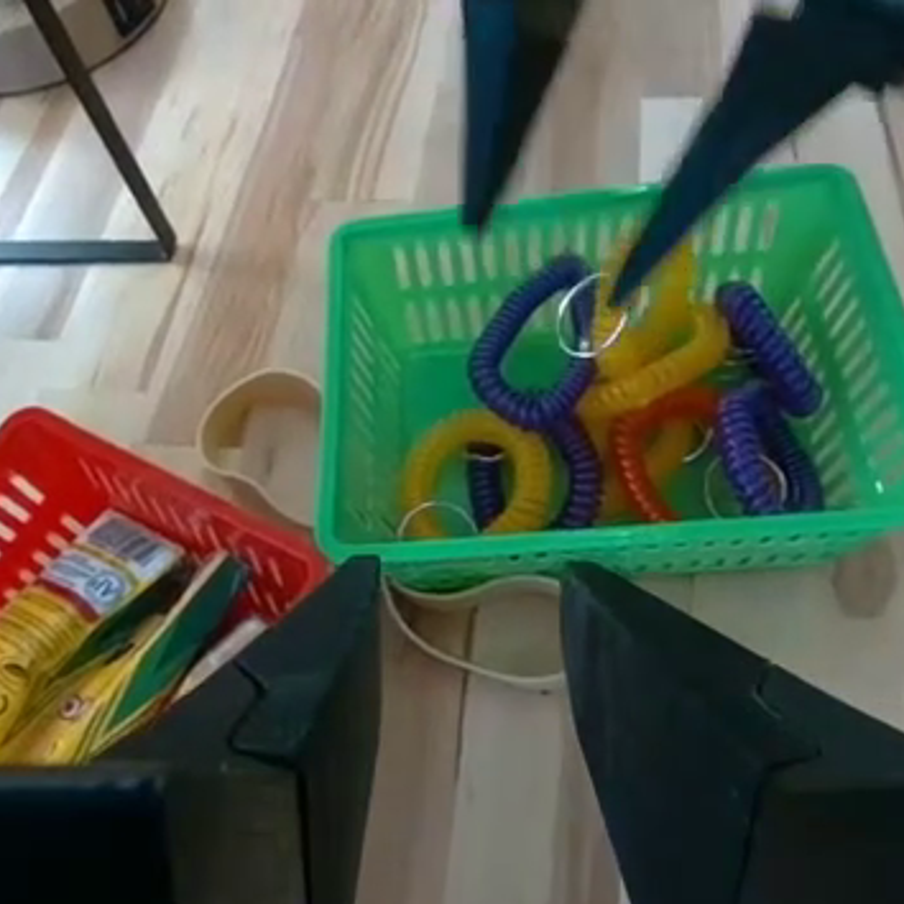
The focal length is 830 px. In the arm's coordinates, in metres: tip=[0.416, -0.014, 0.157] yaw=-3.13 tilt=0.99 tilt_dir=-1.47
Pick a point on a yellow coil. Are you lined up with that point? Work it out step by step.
Yellow coil: at (614, 397)
Going straight down, the gripper lands at: (510, 842)
Gap right in the image ≈ 0.041 m
Gap up in the image ≈ 0.113 m
Image right, in the arm's axes = (cos(yaw), sin(yaw)) = (cos(-3.13), sin(-3.13)) = (-1.000, -0.012)
Image up, in the arm's axes = (-sin(yaw), cos(yaw)) = (0.012, -1.000)
Move = gap right * image right + gap up * image up = 0.041 * (-1.000, -0.012) + 0.113 * (0.012, -1.000) = (-0.040, -0.113) m
Goal = tip + move = (0.416, -0.014) + (-0.040, -0.113) = (0.376, -0.127) m
Distance to move = sqrt((-0.040)^2 + (-0.113)^2) = 0.120 m
Lined up (within 0.02 m)? 0.120 >= 0.02, so no
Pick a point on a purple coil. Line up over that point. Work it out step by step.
Purple coil: at (757, 330)
Going straight down, the gripper lands at: (510, 842)
Gap right in the image ≈ 0.082 m
Gap up in the image ≈ 0.124 m
Image right, in the arm's axes = (cos(yaw), sin(yaw)) = (cos(-3.13), sin(-3.13)) = (-1.000, -0.012)
Image up, in the arm's axes = (-sin(yaw), cos(yaw)) = (0.012, -1.000)
Move = gap right * image right + gap up * image up = 0.082 * (-1.000, -0.012) + 0.124 * (0.012, -1.000) = (-0.081, -0.125) m
Goal = tip + move = (0.416, -0.014) + (-0.081, -0.125) = (0.335, -0.139) m
Distance to move = sqrt((-0.081)^2 + (-0.125)^2) = 0.149 m
Lined up already (within 0.02 m)? 0.149 >= 0.02, so no
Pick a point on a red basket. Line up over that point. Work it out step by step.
Red basket: at (47, 476)
Going straight down, the gripper lands at: (510, 842)
Gap right in the image ≈ -0.130 m
Gap up in the image ≈ 0.097 m
Image right, in the arm's axes = (cos(yaw), sin(yaw)) = (cos(-3.13), sin(-3.13)) = (-1.000, -0.012)
Image up, in the arm's axes = (-sin(yaw), cos(yaw)) = (0.012, -1.000)
Move = gap right * image right + gap up * image up = -0.130 * (-1.000, -0.012) + 0.097 * (0.012, -1.000) = (0.131, -0.095) m
Goal = tip + move = (0.416, -0.014) + (0.131, -0.095) = (0.547, -0.109) m
Distance to move = sqrt(0.131^2 + (-0.095)^2) = 0.162 m
Lined up already (within 0.02 m)? 0.162 >= 0.02, so no
